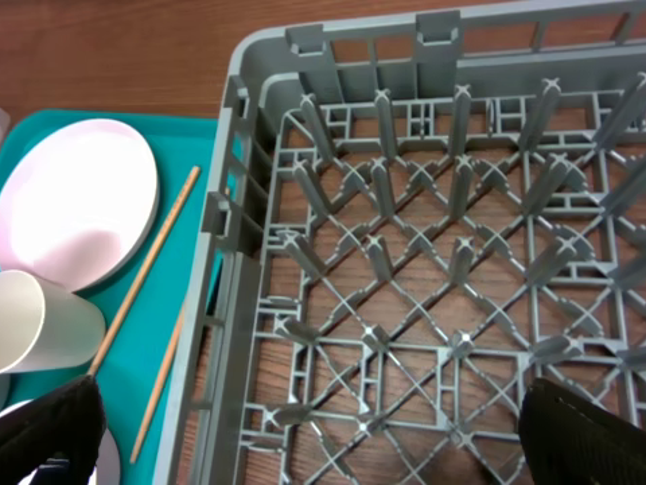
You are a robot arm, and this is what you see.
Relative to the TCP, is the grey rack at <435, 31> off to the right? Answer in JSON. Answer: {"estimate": true}
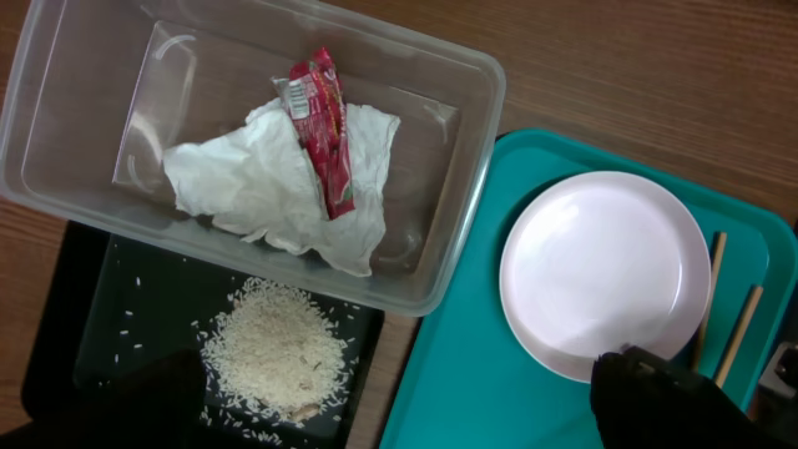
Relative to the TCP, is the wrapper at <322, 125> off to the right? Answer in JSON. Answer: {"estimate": false}
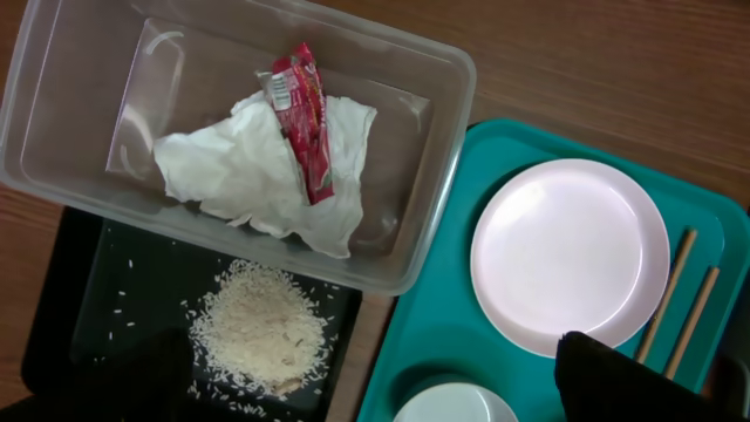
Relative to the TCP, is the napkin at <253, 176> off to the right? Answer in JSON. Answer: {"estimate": false}
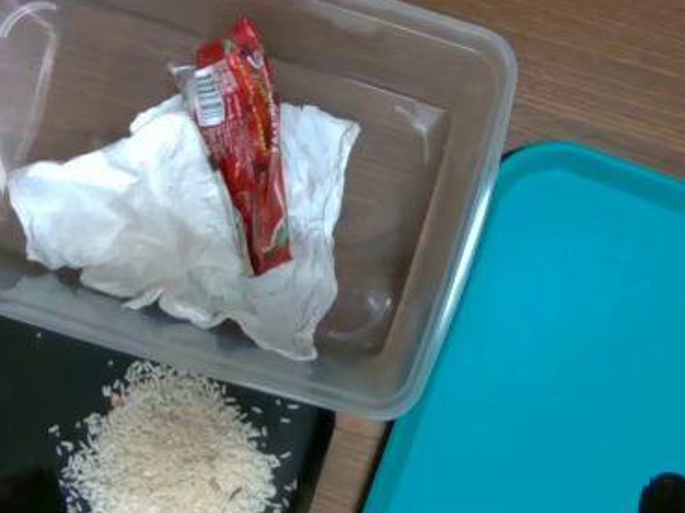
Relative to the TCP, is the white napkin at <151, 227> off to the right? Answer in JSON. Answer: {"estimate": false}
